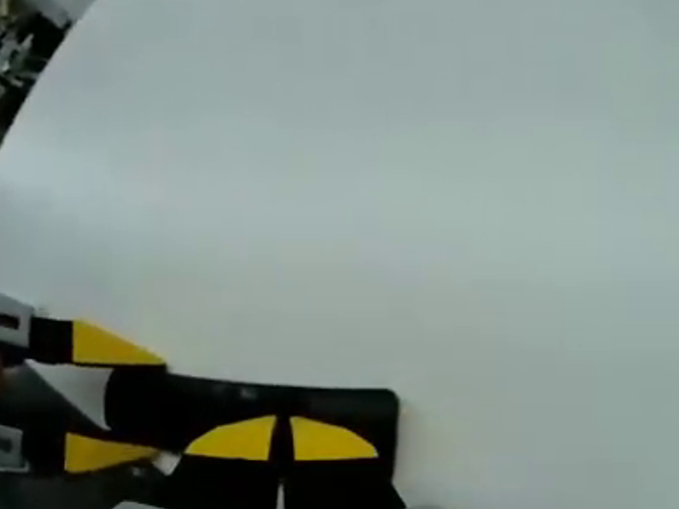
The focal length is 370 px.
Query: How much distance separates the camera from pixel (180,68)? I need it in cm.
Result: ~26.9 centimeters
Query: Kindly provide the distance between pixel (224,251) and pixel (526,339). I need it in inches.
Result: ~5.8 inches
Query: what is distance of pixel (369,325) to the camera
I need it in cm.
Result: ~14.6 centimeters
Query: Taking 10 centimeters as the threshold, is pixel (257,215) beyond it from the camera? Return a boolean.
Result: true
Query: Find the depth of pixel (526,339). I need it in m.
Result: ~0.122 meters
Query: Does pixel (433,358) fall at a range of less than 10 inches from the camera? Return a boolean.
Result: true
